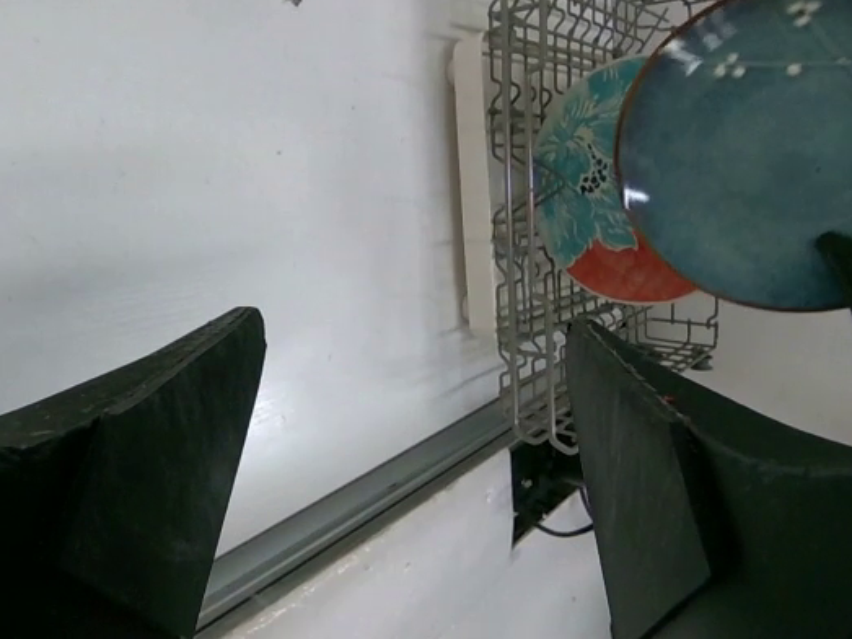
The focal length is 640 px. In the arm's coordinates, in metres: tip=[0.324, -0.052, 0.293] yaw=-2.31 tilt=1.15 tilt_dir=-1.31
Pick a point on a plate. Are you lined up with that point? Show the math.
Plate: pixel (792, 118)
Where the gripper would land if lowered vertically: (9, 280)
Offset right in the image ≈ 0.320 m
Offset up in the image ≈ 0.098 m
Image right, in the arm's axes = (cos(yaw), sin(yaw)) = (cos(-2.31), sin(-2.31)) = (-0.674, -0.739)
Image up, in the arm's axes = (-sin(yaw), cos(yaw)) = (0.739, -0.674)
Move = offset right * image right + offset up * image up = 0.320 * (-0.674, -0.739) + 0.098 * (0.739, -0.674) = (-0.143, -0.303) m
Target = tip + move = (0.324, -0.052) + (-0.143, -0.303) = (0.181, -0.355) m
Distance to move = sqrt((-0.143)^2 + (-0.303)^2) = 0.335 m
Lined up (within 0.02 m)? 0.335 >= 0.02, so no
